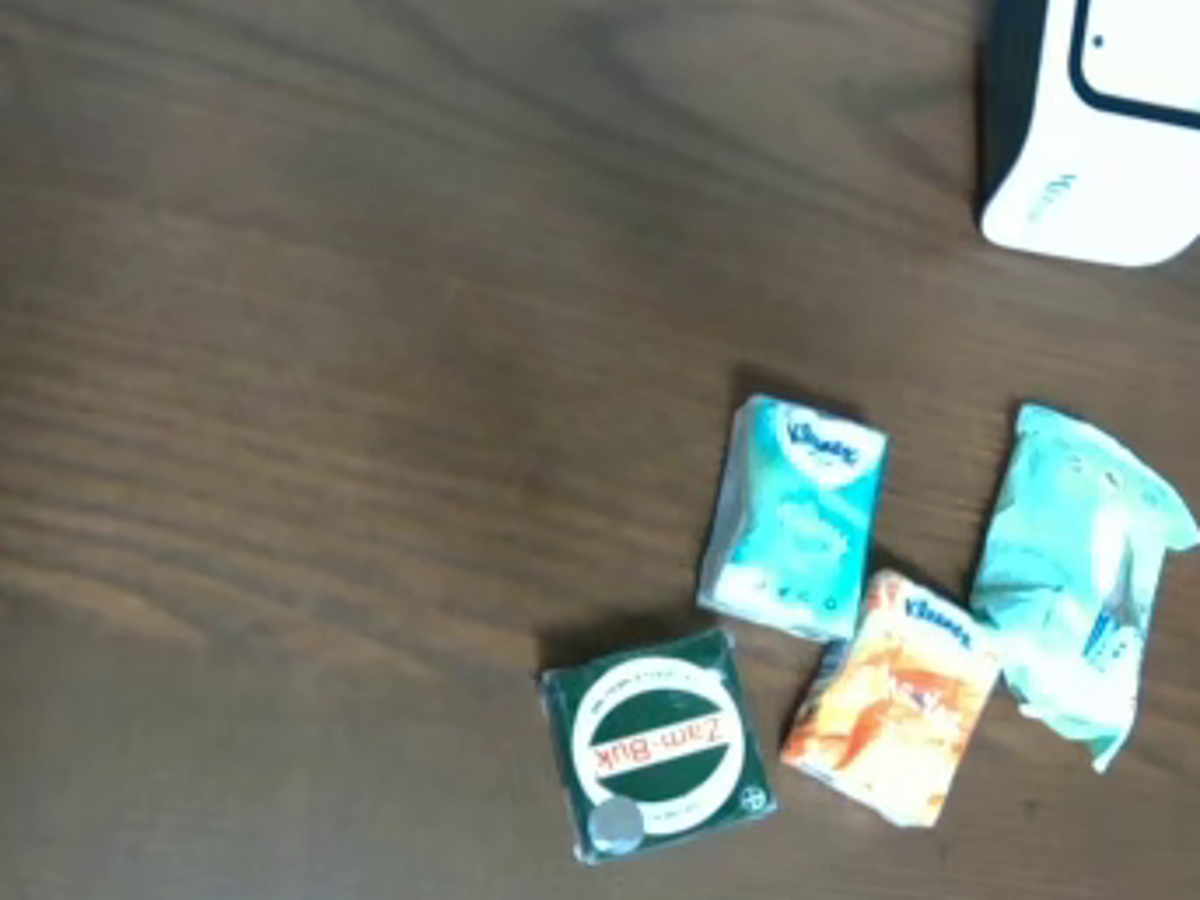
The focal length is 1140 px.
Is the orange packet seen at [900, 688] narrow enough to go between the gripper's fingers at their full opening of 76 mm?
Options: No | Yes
Yes
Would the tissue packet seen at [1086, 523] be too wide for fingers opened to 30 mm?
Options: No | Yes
Yes
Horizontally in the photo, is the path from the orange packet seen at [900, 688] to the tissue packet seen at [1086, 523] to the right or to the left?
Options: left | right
right
